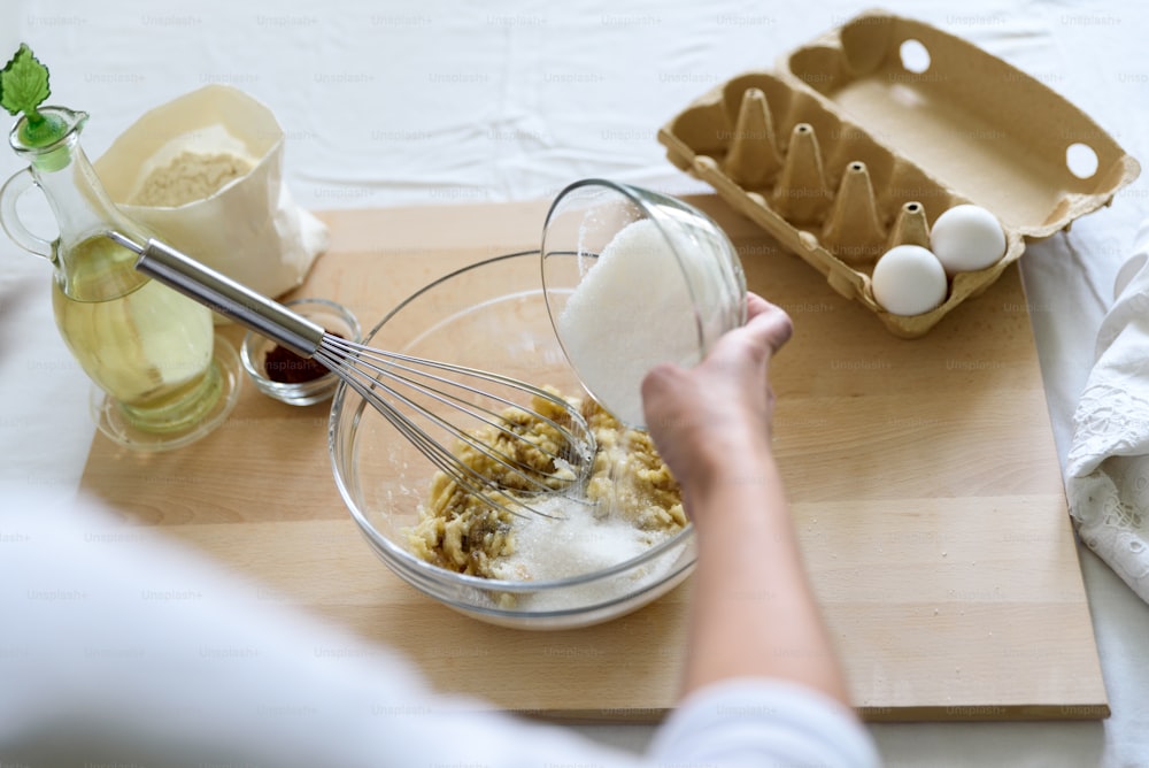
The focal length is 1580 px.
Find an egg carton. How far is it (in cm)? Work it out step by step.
Position in the image: (896, 152)
Opposite edges: (658, 138), (1138, 166)
Size in pixels = √((1138 - 658)² + (166 - 138)²) = 481 px
True size ≈ 29.8 cm
Depth = focal length · true size / size in pixels = 1580 · 29.8 / 481 = 97.9 cm
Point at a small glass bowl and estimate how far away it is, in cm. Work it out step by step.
Position in the image: (635, 291)
Opposite edges: (617, 183), (642, 427)
Size in pixels = √((642 - 617)² + (427 - 183)²) = 245 px
True size ≈ 11.3 cm
Depth = focal length · true size / size in pixels = 1580 · 11.3 / 245 = 72.9 cm
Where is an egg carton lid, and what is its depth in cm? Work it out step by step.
Position in the image: (964, 120)
Opposite edges: (809, 44), (1112, 196)
Size in pixels = √((1112 - 809)² + (196 - 44)²) = 339 px
True size ≈ 21.6 cm
Depth = focal length · true size / size in pixels = 1580 · 21.6 / 339 = 100.7 cm
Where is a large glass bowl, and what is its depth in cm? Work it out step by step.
Position in the image: (405, 475)
Opposite edges: (415, 296), (553, 627)
Size in pixels = √((553 - 415)² + (627 - 296)²) = 359 px
True size ≈ 19.8 cm
Depth = focal length · true size / size in pixels = 1580 · 19.8 / 359 = 87.1 cm
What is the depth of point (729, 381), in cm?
67.7
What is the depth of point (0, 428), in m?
0.968
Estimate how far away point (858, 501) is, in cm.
85.2
